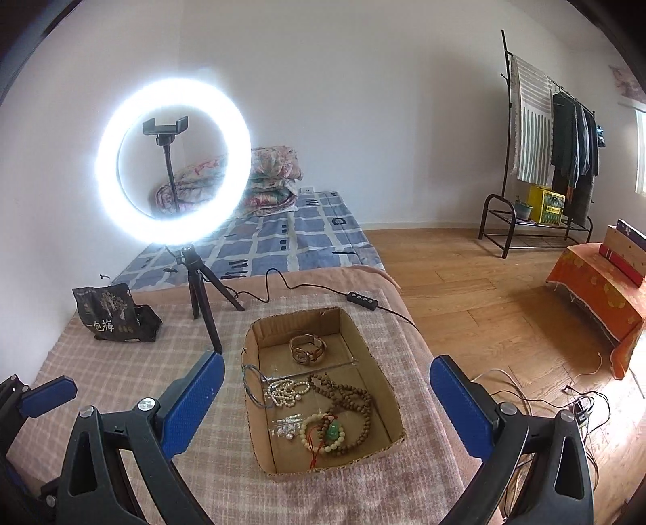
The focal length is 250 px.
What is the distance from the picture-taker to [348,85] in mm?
1212

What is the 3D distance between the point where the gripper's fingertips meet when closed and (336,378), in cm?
26.4

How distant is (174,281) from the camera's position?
66.3cm

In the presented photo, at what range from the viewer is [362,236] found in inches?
35.17

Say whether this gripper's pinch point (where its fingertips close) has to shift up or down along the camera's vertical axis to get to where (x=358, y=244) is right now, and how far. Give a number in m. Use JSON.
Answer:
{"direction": "up", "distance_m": 0.157}

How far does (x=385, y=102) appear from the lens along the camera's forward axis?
1.286 meters

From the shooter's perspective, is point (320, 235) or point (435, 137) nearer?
point (320, 235)

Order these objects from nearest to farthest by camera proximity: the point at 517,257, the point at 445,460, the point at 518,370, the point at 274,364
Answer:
the point at 445,460 < the point at 274,364 < the point at 518,370 < the point at 517,257

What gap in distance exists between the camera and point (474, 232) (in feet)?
5.689

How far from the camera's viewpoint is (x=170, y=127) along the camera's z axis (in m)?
0.238

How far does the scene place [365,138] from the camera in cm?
142.6

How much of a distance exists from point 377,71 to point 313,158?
77.4cm

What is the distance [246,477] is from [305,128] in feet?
5.445

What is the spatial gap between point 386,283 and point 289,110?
132.2 centimetres

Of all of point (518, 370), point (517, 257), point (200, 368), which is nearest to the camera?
point (200, 368)

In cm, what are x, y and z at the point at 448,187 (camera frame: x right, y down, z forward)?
(94.1, -71.0, 162.6)

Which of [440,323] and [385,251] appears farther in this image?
[385,251]

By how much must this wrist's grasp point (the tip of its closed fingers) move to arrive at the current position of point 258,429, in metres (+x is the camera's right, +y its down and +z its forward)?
(-0.084, 0.148, 0.131)

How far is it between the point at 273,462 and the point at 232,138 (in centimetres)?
42.8

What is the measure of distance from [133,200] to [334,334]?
3.584ft

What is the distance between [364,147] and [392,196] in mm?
409

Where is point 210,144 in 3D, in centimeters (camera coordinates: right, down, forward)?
(-73.4, -87.2, 130.0)

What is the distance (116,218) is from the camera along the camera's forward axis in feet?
0.940

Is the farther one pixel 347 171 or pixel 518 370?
pixel 347 171

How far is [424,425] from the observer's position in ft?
0.934

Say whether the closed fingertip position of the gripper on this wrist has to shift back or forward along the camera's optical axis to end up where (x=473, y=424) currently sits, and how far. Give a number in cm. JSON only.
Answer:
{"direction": "back", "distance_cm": 6.4}

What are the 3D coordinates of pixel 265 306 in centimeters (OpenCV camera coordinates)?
(-13.2, 5.7, 53.6)
